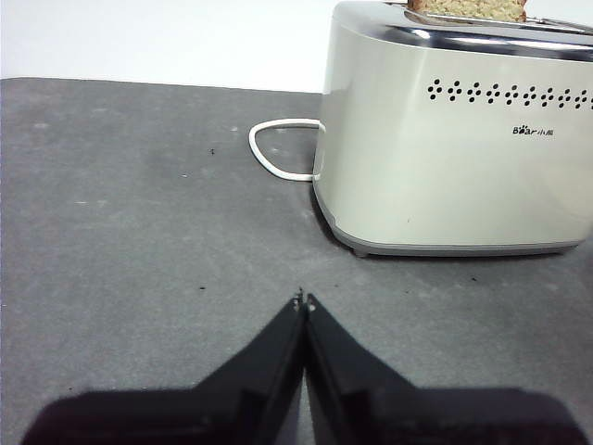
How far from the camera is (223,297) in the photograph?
0.31m

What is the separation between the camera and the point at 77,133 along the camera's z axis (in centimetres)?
52.6

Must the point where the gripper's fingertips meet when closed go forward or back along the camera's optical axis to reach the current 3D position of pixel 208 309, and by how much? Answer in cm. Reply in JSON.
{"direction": "forward", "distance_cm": 16.2}

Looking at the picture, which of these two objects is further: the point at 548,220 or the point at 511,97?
the point at 548,220

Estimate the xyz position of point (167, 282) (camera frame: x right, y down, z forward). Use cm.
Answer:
(-10.2, 4.4, 31.4)

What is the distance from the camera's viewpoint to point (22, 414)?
22.0 cm

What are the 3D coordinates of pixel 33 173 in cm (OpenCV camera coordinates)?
(-27.4, -5.0, 43.0)

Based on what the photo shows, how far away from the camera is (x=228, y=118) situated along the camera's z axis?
61.9 cm

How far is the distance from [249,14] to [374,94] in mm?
512

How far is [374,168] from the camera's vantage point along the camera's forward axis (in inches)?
12.01

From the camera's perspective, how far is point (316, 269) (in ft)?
1.12

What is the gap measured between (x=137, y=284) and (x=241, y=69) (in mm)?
541

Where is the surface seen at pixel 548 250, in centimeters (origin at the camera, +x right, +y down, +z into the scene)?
(21.5, 2.4, 37.1)

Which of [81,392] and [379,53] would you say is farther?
[379,53]

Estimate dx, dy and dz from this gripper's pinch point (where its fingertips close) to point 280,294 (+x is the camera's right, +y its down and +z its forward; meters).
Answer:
(-0.017, 0.026, 0.180)

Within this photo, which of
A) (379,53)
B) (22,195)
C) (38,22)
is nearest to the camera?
(379,53)

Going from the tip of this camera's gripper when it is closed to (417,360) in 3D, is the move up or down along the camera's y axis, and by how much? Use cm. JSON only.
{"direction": "down", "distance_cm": 6.2}

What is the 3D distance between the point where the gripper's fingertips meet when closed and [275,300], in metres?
0.18

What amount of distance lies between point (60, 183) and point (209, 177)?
0.473ft

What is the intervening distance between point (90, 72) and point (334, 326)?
764 millimetres

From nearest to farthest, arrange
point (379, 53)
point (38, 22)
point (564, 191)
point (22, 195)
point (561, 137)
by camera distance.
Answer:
point (379, 53) → point (561, 137) → point (564, 191) → point (22, 195) → point (38, 22)

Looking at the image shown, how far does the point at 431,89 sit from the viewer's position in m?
0.27

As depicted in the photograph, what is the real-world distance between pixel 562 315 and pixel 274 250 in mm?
229

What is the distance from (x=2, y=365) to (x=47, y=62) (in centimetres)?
62.1

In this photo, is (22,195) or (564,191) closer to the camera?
(564,191)

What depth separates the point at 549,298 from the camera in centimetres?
33.7

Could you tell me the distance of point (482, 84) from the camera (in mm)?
271
